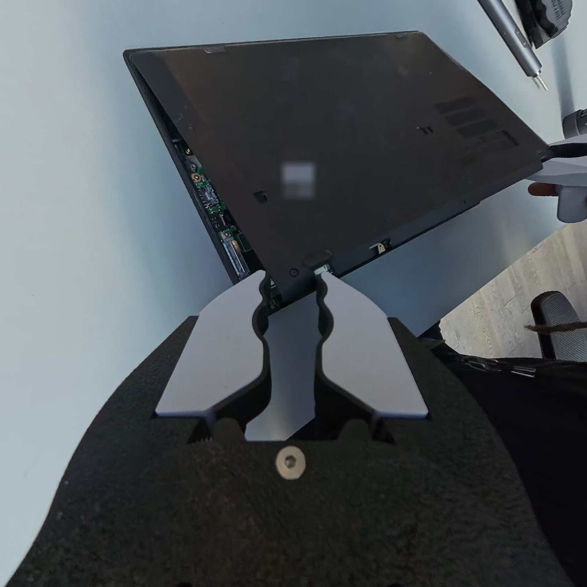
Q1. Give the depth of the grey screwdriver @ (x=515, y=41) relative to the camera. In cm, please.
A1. 35.9 centimeters

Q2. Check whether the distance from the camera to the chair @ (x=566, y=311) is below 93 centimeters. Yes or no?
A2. Yes

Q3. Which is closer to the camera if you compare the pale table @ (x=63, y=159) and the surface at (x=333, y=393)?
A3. The surface at (x=333, y=393)

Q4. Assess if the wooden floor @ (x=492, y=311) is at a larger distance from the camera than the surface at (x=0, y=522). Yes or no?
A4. Yes

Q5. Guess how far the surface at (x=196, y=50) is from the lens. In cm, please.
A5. 18.4 centimeters

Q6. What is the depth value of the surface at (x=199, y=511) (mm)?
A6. 43 millimeters

